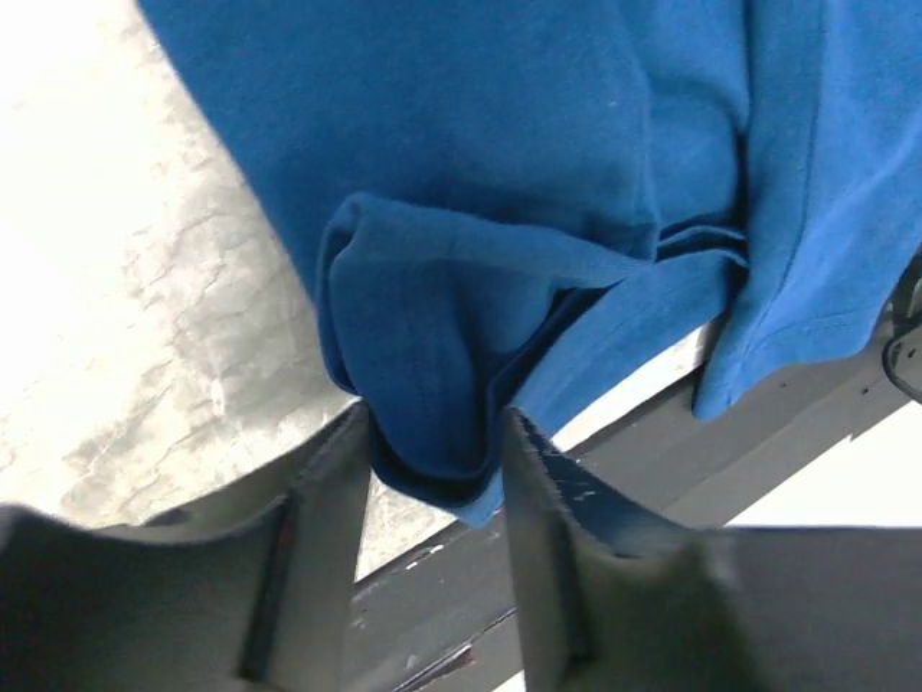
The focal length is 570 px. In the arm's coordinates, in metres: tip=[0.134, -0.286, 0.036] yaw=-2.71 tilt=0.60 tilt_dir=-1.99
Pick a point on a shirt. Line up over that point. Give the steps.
Shirt: at (504, 144)
Spot straight below the gripper: (427, 405)
Offset right in the picture ~ 0.018 m
Offset up in the picture ~ 0.066 m
Picture right, in the arm's axes = (cos(yaw), sin(yaw)) = (cos(-2.71), sin(-2.71)) = (-0.908, -0.418)
Picture up, in the arm's axes = (-sin(yaw), cos(yaw)) = (0.418, -0.908)
Move = offset right * picture right + offset up * picture up = 0.018 * (-0.908, -0.418) + 0.066 * (0.418, -0.908) = (0.011, -0.067) m
New position = tip + move = (0.134, -0.286) + (0.011, -0.067) = (0.145, -0.353) m
Length of the move = sqrt(0.011**2 + (-0.067)**2) = 0.068 m
Lined up before the move (within 0.02 m)? 0.068 >= 0.02, so no
